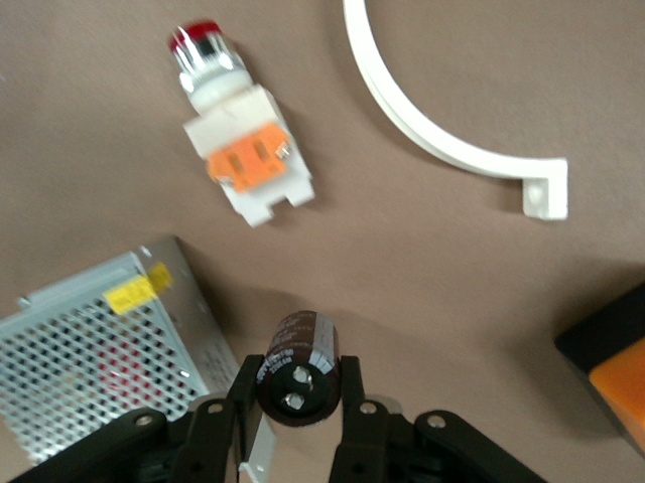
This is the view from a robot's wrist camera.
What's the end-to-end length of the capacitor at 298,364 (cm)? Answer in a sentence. I'd put the capacitor at 298,364 at 4.6 centimeters.
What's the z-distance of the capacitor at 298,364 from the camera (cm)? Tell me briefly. Looks like 13.5 centimeters.
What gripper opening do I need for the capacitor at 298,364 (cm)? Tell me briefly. Somewhere near 2.8 centimeters.
